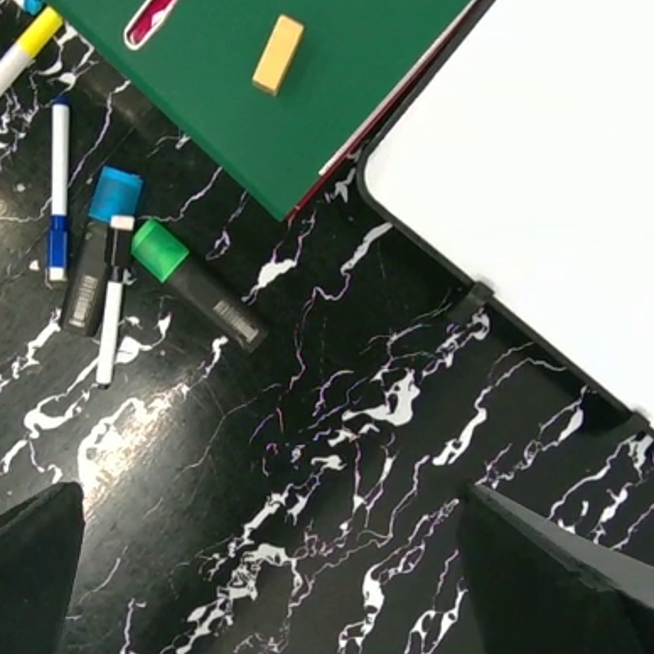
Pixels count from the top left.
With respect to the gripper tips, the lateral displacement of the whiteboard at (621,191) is 198 mm right.
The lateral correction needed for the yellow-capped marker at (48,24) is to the left.
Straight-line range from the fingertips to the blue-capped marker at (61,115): 351 mm.
